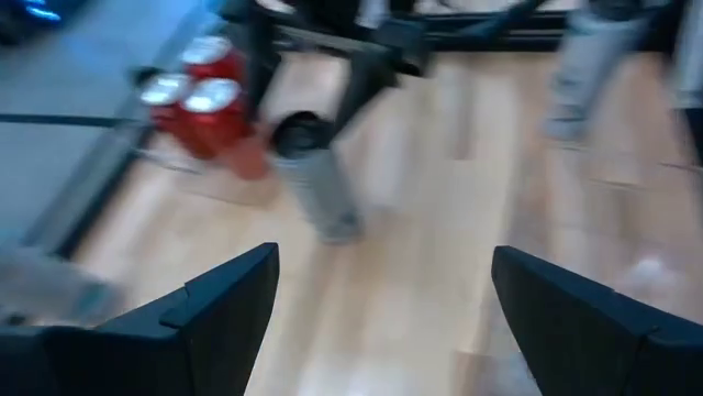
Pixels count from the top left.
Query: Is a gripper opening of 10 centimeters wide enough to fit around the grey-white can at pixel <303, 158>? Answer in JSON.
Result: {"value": true}
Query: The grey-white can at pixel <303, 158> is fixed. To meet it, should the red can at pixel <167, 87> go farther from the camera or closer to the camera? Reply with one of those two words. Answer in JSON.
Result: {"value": "closer"}
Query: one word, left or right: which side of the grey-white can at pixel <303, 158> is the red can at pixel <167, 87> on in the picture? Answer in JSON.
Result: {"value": "left"}
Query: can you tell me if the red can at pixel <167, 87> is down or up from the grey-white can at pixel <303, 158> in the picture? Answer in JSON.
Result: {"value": "up"}
